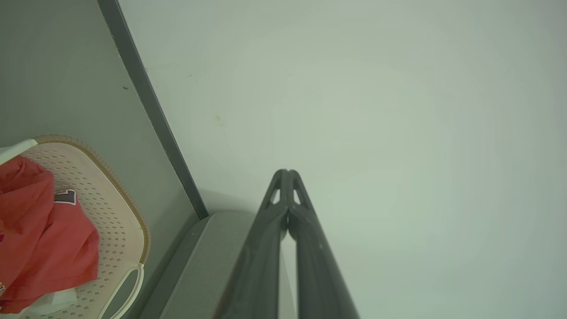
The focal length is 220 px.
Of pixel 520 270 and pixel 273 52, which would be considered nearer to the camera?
pixel 273 52

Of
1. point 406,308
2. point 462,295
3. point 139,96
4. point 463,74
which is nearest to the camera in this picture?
point 463,74

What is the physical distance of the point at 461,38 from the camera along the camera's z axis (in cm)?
42.1

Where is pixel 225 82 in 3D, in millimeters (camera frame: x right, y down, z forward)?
(-149, -219, 535)

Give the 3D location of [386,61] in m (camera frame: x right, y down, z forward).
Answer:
(0.227, -0.240, 0.469)

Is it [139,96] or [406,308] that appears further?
[406,308]

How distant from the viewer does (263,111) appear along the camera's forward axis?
1.867 feet

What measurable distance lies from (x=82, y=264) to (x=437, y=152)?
0.821 metres

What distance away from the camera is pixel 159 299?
0.539 meters

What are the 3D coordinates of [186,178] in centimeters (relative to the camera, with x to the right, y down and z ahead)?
(-34.0, 3.3, 73.2)

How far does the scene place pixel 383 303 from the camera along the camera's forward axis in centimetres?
104.9

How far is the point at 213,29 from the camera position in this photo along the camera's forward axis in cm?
47.0

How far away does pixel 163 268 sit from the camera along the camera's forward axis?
25.87 inches

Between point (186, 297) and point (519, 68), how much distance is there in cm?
94.3

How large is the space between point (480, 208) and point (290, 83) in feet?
2.295

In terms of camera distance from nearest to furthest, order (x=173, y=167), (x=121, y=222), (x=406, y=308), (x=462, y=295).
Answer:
(x=121, y=222), (x=173, y=167), (x=462, y=295), (x=406, y=308)

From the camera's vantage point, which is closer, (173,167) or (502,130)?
(502,130)

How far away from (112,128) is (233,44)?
354mm

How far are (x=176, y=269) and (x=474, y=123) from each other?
35.02 inches

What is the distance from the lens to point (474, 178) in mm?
594

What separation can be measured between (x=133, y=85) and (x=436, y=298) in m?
1.441

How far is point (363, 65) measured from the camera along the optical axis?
480 mm

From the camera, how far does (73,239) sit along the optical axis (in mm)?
325
